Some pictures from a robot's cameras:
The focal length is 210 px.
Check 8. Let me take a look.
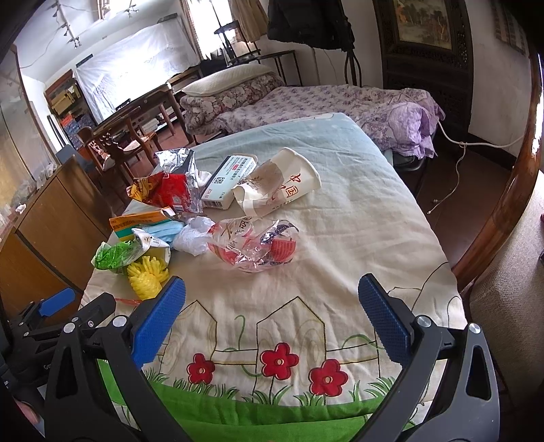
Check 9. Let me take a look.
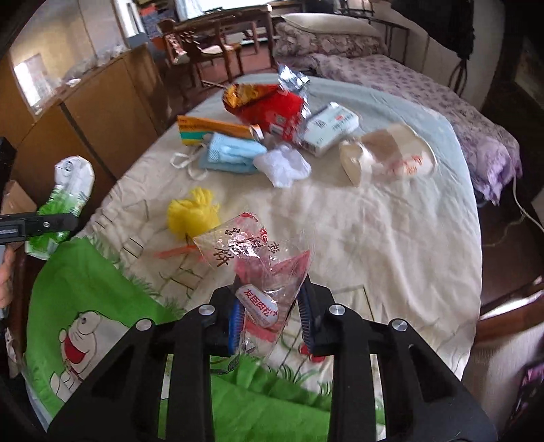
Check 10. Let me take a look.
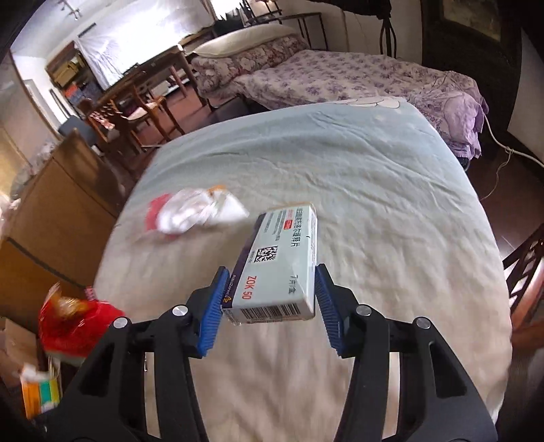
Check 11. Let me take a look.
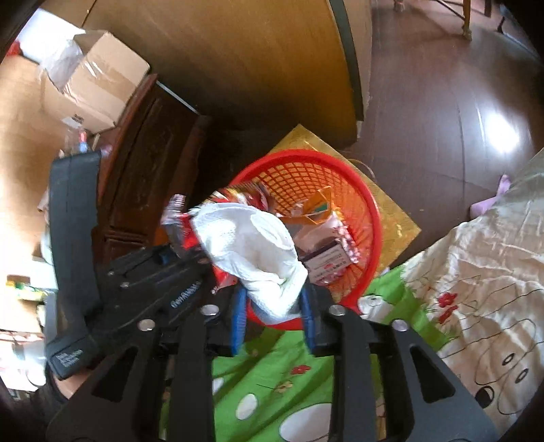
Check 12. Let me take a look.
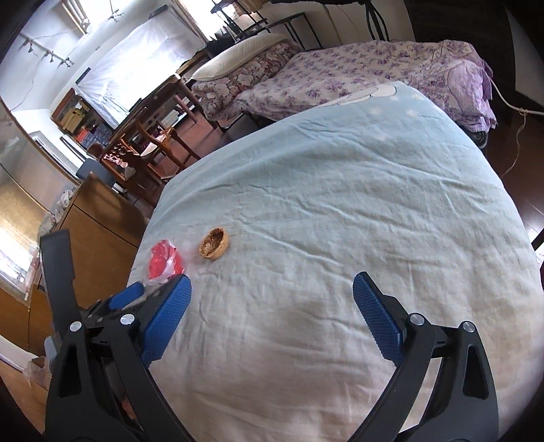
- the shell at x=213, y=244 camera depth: 204 mm.
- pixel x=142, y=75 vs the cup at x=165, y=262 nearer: The cup at x=165, y=262.
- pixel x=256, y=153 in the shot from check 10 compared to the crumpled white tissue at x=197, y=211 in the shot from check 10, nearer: The crumpled white tissue at x=197, y=211 in the shot from check 10.
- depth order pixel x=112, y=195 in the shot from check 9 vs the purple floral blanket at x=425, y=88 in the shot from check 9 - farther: The purple floral blanket at x=425, y=88 in the shot from check 9.
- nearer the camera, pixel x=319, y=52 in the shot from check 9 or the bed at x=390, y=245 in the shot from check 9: The bed at x=390, y=245 in the shot from check 9.
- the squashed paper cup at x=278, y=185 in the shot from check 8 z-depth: 218 mm.
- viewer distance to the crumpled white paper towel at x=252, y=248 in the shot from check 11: 110 mm.
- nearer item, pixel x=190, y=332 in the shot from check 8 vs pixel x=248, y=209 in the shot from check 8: Pixel x=190, y=332 in the shot from check 8.
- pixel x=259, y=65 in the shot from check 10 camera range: 1091 mm.
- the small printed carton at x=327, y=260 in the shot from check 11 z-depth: 288 mm.
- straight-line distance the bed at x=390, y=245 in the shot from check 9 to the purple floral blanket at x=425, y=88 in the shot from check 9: 1218 mm.
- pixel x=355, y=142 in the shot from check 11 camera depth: 572 mm.
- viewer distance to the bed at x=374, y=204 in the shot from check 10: 167 mm.
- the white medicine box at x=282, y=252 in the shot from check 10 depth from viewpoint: 121 mm.
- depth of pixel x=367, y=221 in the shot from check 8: 193 mm.
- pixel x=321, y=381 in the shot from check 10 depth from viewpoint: 105 mm.
